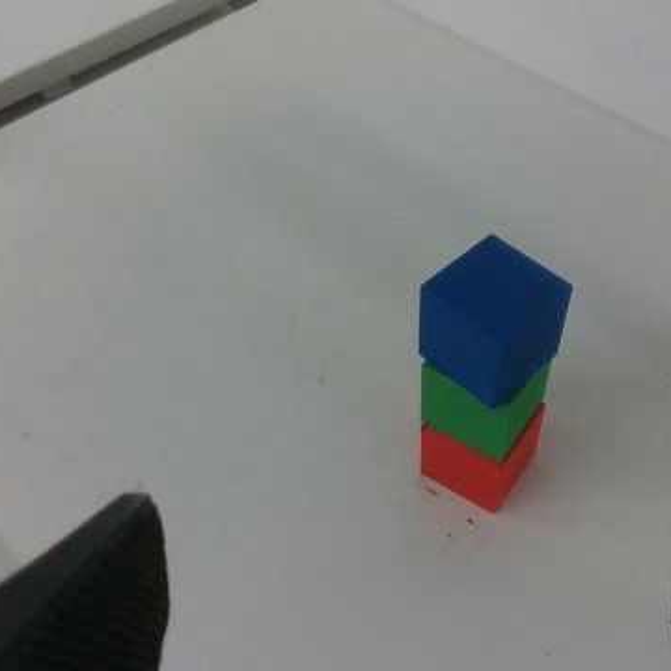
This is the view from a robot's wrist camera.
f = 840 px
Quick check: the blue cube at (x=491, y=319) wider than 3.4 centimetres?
yes
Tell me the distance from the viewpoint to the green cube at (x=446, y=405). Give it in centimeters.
42 centimetres
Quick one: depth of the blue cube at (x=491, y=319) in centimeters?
37 centimetres
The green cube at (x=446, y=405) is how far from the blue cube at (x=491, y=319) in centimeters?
7 centimetres
